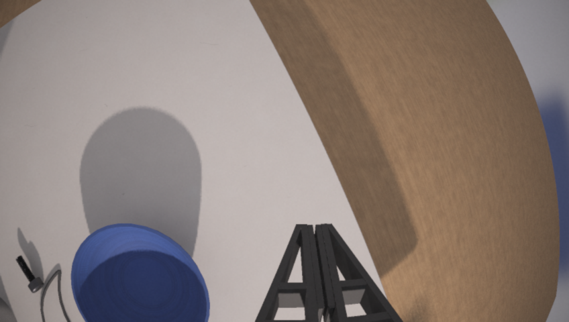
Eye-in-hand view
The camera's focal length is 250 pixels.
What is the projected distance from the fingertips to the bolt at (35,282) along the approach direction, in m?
0.021 m
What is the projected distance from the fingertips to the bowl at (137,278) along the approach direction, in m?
0.079 m
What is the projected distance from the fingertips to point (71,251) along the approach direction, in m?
0.071 m
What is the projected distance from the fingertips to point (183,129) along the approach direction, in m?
0.187 m
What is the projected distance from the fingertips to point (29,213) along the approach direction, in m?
0.075 m
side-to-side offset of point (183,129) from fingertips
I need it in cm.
Left by 12.3 cm
